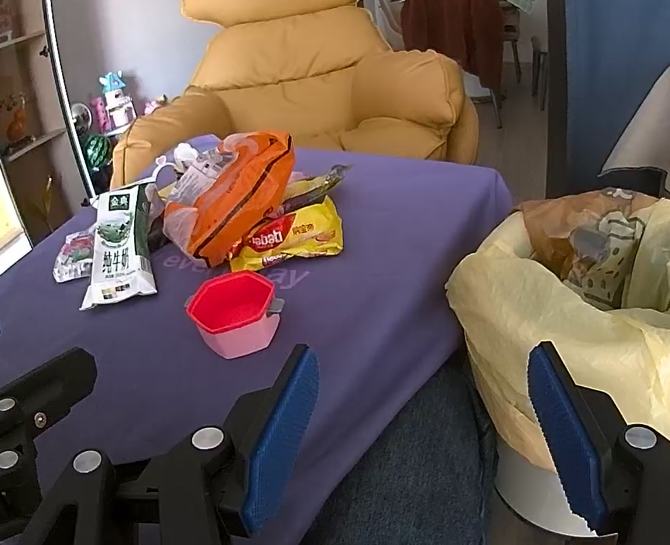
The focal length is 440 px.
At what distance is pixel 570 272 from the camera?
334 millimetres

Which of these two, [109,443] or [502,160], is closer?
[109,443]

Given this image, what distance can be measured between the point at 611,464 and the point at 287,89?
118.6 cm

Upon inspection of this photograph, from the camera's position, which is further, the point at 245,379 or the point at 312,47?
the point at 312,47

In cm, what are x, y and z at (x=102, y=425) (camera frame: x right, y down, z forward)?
(-17.5, 11.1, 27.4)

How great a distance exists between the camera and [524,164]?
185.4 cm

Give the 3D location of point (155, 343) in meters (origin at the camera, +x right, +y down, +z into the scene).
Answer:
(-0.151, 0.060, 0.341)

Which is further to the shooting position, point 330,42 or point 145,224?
point 330,42

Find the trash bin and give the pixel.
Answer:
(606, 306)

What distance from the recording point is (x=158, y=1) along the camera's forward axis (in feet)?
7.581

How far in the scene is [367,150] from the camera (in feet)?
2.507

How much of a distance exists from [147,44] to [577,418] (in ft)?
9.801

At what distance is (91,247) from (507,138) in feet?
7.234

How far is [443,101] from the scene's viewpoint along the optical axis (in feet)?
2.348

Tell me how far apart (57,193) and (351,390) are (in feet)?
7.244

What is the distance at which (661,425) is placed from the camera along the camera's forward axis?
0.654ft

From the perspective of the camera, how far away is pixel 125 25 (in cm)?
214.4

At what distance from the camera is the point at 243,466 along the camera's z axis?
0.263ft

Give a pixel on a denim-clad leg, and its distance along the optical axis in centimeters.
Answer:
(416,532), 22.5 centimeters
